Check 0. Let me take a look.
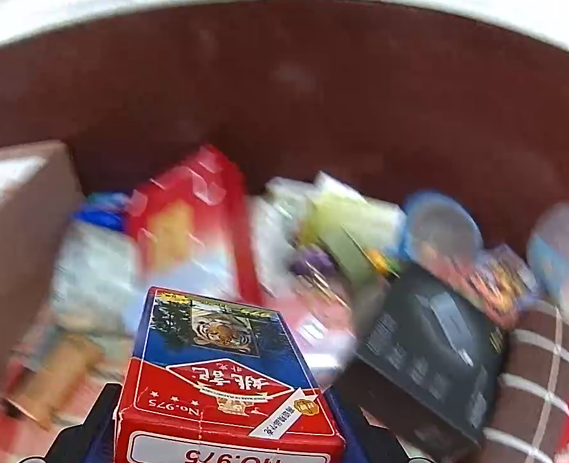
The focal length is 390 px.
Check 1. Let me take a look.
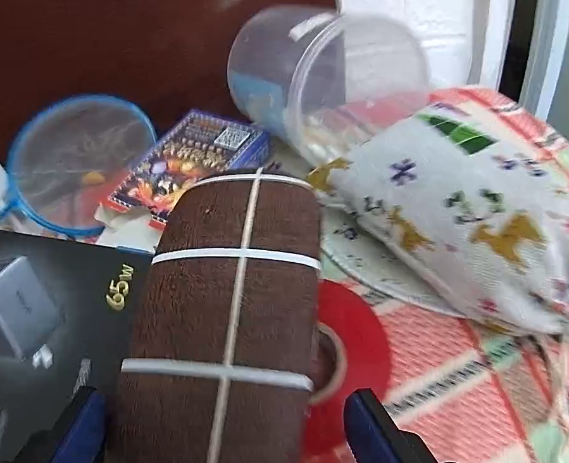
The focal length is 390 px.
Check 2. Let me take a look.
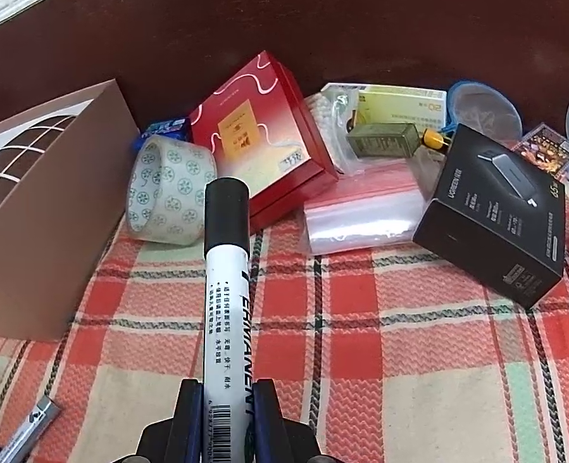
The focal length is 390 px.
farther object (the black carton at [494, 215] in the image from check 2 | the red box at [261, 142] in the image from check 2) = red box
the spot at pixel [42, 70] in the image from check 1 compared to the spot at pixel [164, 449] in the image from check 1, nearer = spot at pixel [164, 449] in the image from check 1
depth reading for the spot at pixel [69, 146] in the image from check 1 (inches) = 8.4
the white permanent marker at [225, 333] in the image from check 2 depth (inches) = 4.6
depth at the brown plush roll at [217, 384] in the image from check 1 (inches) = 3.9
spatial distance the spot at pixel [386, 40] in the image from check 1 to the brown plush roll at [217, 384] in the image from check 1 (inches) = 6.9
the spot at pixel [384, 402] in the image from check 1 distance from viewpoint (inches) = 5.7
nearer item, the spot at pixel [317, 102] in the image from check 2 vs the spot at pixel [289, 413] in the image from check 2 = spot at pixel [289, 413] in the image from check 2
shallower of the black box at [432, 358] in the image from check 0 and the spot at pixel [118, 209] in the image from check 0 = black box at [432, 358] in the image from check 0
